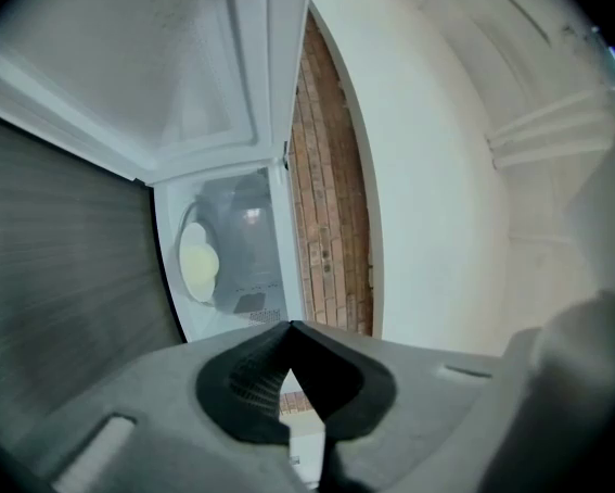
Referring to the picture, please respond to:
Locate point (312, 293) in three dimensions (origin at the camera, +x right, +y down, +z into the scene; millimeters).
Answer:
(29, 234, 796)

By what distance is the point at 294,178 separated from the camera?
0.719 metres

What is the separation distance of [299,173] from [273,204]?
551 mm

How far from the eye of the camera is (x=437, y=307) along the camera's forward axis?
827mm

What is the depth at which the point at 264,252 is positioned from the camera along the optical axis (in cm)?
51.8

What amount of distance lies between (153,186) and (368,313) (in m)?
1.024

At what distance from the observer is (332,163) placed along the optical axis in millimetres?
746

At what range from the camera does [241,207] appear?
1.577 ft

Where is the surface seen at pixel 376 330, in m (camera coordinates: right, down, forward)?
(0.376, 0.447, 0.796)

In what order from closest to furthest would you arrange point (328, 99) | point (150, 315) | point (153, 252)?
point (150, 315) → point (153, 252) → point (328, 99)

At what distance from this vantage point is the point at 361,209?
796 millimetres

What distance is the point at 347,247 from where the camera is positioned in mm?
802

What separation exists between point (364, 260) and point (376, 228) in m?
0.188

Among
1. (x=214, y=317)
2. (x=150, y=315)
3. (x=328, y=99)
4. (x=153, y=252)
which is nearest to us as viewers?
(x=150, y=315)

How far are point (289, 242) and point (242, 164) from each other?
143 millimetres

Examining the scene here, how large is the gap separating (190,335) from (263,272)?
301 millimetres

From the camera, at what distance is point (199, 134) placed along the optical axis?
0.466 feet

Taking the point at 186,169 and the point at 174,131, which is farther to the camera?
the point at 186,169

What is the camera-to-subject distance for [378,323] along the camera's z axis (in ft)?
2.576

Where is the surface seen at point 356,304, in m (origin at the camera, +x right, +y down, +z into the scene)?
(0.267, 0.313, 0.850)

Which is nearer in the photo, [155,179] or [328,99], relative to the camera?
[155,179]

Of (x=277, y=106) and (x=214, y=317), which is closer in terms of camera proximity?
(x=277, y=106)

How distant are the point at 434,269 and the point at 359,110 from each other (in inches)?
34.99
